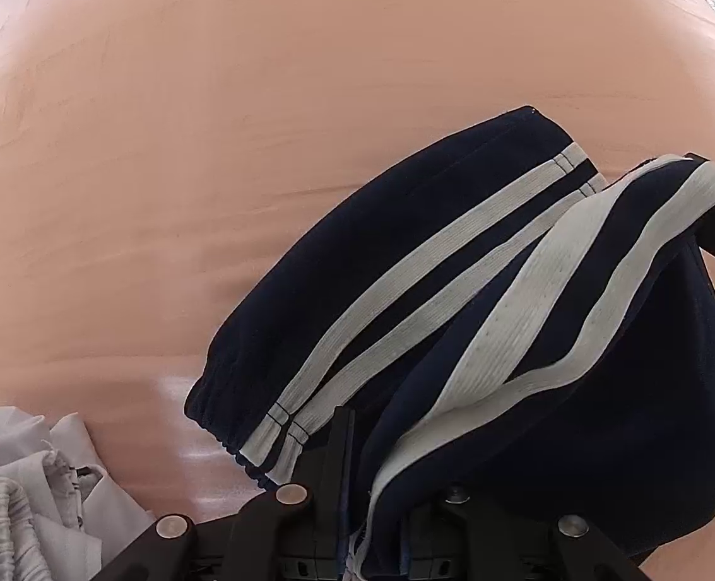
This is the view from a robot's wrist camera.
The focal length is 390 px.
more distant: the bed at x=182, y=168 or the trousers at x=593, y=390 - the bed
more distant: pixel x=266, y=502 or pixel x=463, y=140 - pixel x=463, y=140
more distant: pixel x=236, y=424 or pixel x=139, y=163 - pixel x=139, y=163
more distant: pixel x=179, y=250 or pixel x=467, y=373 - pixel x=179, y=250
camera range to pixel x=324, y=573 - 61 mm
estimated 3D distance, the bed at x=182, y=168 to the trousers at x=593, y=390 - 214 mm
